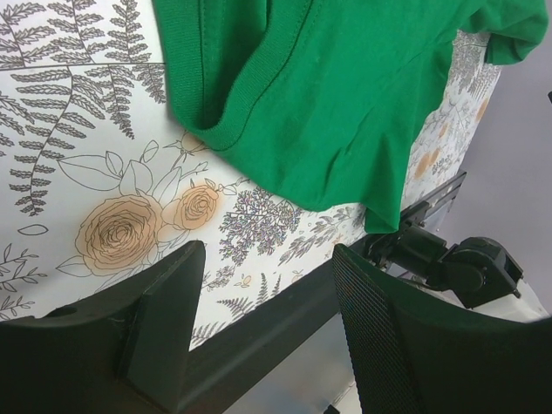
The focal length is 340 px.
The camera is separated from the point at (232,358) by 28.8cm.
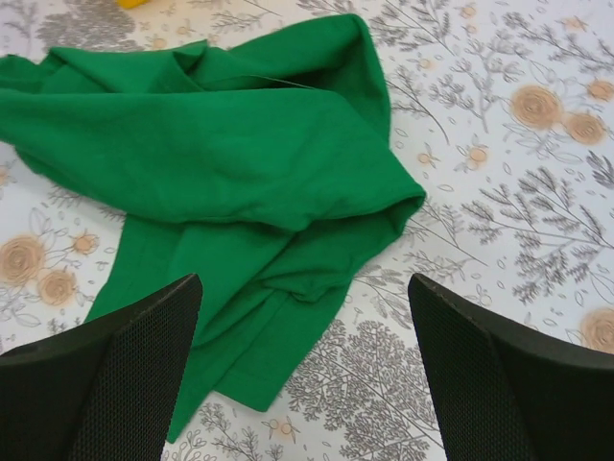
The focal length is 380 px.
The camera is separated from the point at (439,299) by 11.7cm.
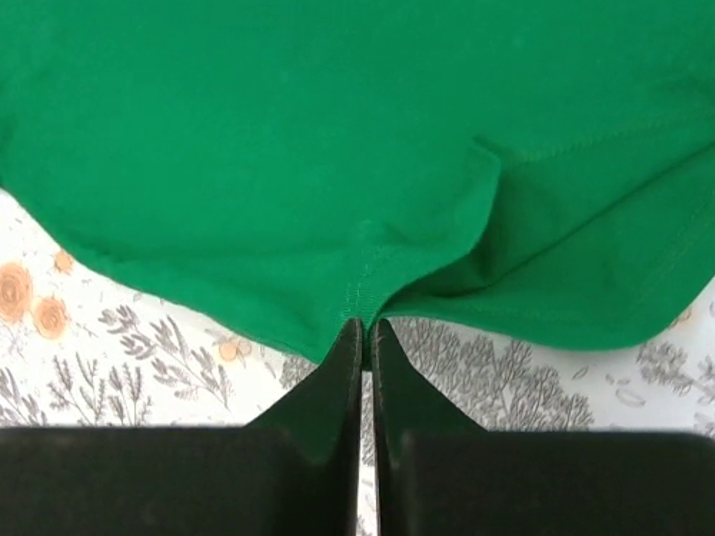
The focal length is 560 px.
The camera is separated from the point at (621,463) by 3.2cm.
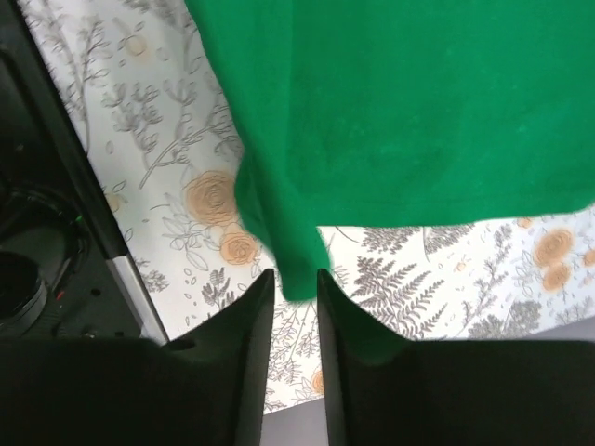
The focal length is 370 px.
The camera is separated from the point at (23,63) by 18.4cm.
